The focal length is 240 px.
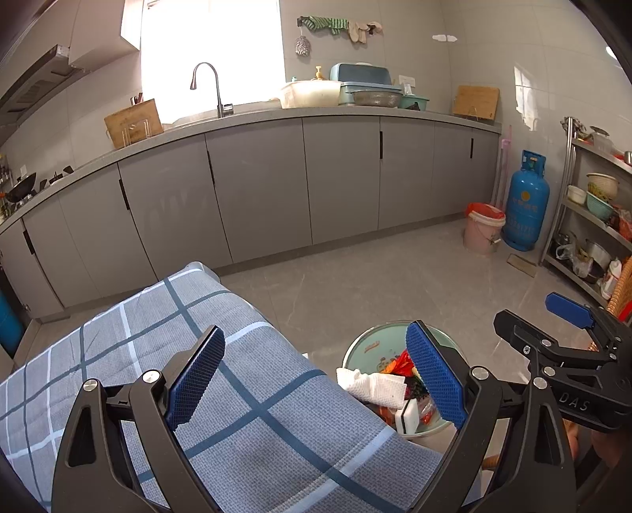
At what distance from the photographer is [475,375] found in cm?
6.3

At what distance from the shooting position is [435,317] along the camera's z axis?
35.55 inches

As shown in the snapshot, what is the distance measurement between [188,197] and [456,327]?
1.265 meters

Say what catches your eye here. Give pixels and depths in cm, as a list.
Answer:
- checked cloth (245, 394): 22.4 cm

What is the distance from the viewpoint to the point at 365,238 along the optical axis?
140.8 cm

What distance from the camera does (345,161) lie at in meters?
1.113

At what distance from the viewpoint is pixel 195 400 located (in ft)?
0.242

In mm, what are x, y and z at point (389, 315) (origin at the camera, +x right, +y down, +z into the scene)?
(312, 233, 948)

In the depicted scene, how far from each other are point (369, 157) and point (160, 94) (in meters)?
1.335

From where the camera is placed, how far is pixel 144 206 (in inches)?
35.04

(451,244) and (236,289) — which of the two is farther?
(451,244)

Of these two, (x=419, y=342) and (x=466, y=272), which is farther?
(x=466, y=272)

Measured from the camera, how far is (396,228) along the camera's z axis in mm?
1452

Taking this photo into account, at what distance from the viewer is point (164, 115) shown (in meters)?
1.111

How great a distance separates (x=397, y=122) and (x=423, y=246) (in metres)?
0.726

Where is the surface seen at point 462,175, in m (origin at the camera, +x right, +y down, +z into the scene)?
(1.040, -0.583, 1.398)

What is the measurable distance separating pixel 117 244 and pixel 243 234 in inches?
25.94

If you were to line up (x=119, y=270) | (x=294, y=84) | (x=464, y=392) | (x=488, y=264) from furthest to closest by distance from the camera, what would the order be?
(x=488, y=264), (x=119, y=270), (x=294, y=84), (x=464, y=392)
